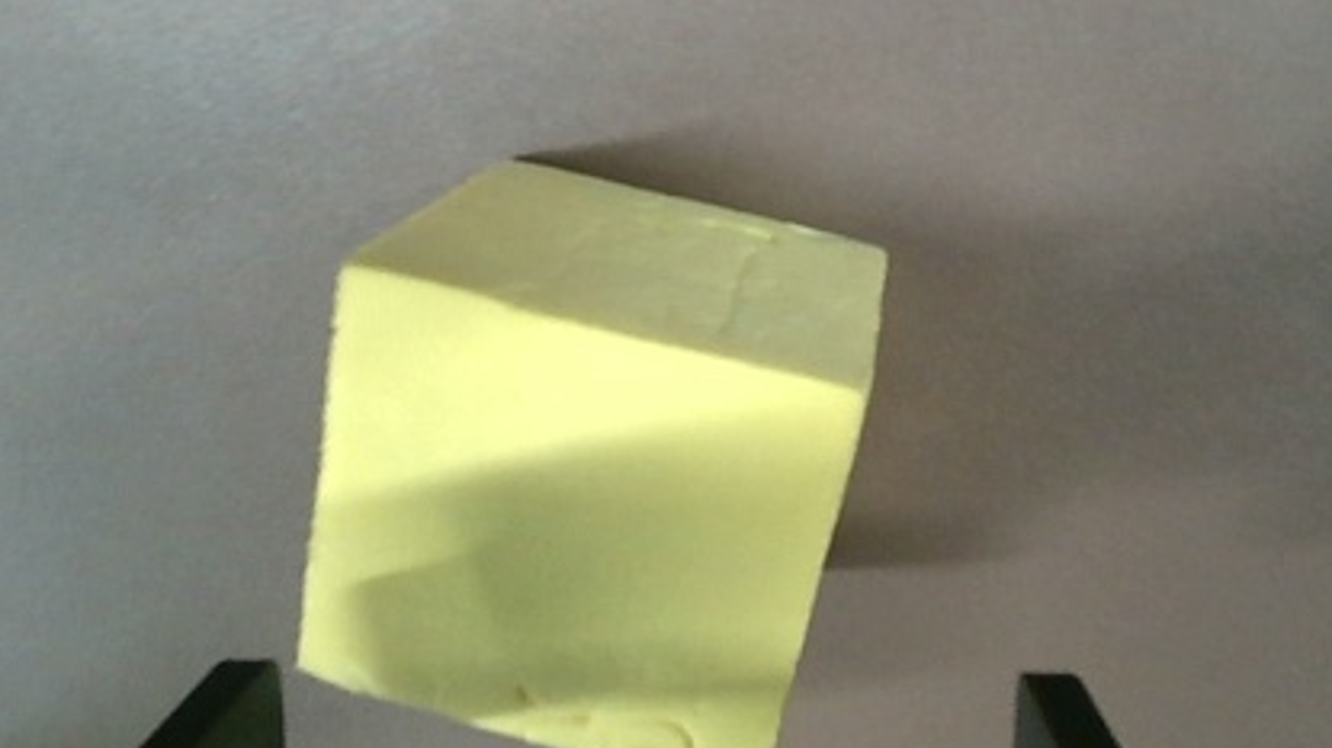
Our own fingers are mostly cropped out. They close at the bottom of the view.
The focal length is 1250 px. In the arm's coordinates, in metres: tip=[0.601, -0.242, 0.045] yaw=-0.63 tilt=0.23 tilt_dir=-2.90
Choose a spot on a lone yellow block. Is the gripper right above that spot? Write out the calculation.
Lone yellow block: at (595, 483)
Going straight down, the gripper lands at: (651, 737)
Gap right in the picture: about -0.004 m
Gap up in the picture: about 0.039 m
Picture right, in the arm's axes = (cos(yaw), sin(yaw)) = (cos(-0.63), sin(-0.63)) = (0.808, -0.589)
Picture up, in the arm's axes = (-sin(yaw), cos(yaw)) = (0.589, 0.808)
Move = gap right * picture right + gap up * picture up = -0.004 * (0.808, -0.589) + 0.039 * (0.589, 0.808) = (0.020, 0.034) m
Target = tip + move = (0.601, -0.242) + (0.020, 0.034) = (0.621, -0.208) m
Distance to move = sqrt(0.020^2 + 0.034^2) = 0.039 m
Lined up (within 0.02 m)? 0.039 >= 0.02, so no
